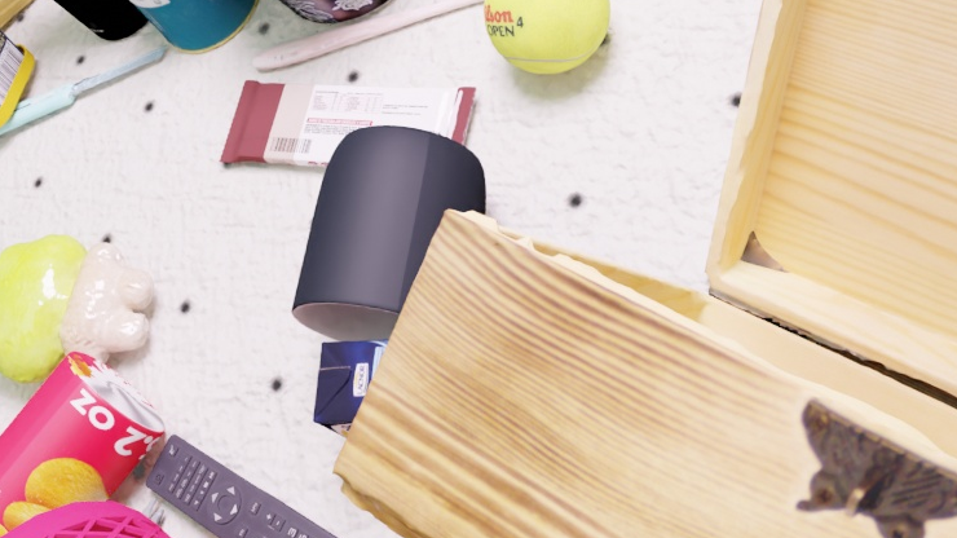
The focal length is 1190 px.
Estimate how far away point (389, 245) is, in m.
0.561
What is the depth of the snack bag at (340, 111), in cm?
68.2
